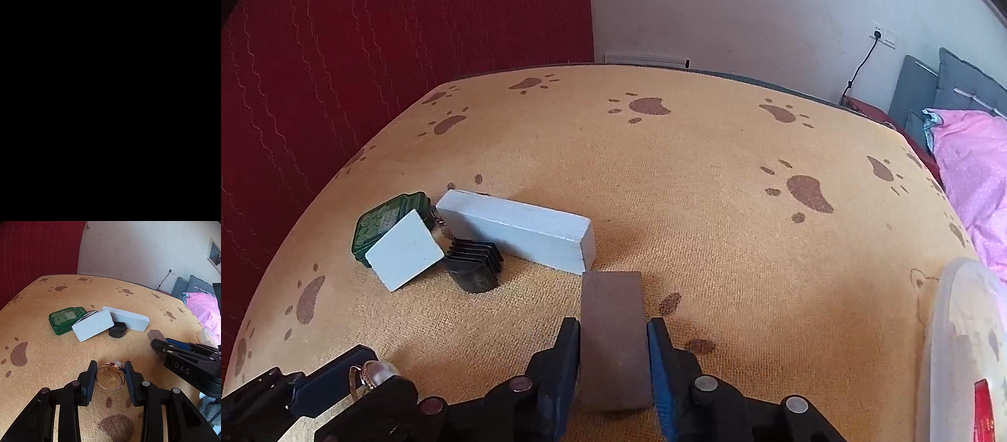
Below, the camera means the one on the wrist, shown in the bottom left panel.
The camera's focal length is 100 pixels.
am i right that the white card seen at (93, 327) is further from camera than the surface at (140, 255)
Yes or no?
no
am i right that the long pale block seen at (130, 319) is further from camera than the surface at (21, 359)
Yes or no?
yes
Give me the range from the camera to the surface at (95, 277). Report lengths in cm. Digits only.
40.0
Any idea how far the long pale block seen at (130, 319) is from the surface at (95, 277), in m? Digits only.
0.316
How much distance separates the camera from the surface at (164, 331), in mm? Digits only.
225
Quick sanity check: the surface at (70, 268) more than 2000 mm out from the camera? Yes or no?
no
